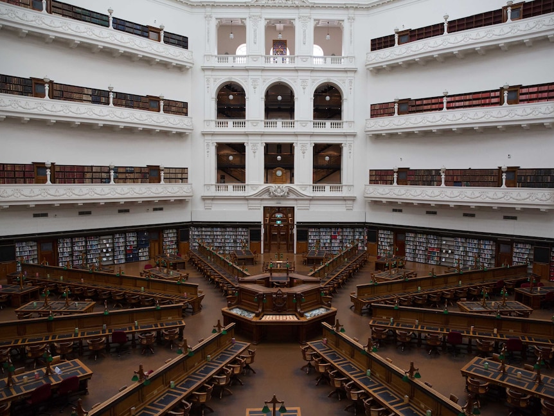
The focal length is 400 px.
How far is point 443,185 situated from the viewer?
19.1 meters

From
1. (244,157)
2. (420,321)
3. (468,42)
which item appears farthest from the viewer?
(244,157)

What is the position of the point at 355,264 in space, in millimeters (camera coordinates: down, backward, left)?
(2528, -17891, -3519)

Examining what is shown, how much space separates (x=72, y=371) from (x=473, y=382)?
757 cm

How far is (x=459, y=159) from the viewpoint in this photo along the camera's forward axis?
19375 mm

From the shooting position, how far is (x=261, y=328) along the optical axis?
1082 cm

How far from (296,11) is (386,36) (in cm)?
508

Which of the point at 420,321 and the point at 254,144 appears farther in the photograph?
the point at 254,144

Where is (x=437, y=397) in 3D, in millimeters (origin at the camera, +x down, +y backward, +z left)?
(2978, -6309, -2528)

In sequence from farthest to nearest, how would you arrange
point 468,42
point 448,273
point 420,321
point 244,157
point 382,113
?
1. point 244,157
2. point 382,113
3. point 468,42
4. point 448,273
5. point 420,321

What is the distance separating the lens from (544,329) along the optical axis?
9703 mm

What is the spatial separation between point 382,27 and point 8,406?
22.3 m

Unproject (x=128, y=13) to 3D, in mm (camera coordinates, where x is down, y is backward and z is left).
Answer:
(-9624, -19844, 7345)

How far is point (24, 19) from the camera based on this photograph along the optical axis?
16.1 metres

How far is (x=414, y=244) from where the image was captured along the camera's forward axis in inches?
814

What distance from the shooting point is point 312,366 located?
935 centimetres

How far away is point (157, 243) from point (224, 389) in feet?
46.1

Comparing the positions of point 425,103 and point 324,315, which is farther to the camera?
point 425,103

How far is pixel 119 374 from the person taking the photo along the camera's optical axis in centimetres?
887

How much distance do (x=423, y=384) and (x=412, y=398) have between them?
15.3 inches

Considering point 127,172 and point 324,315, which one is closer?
point 324,315

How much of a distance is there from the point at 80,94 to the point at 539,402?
19.8 meters

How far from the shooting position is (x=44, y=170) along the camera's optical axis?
1734 cm
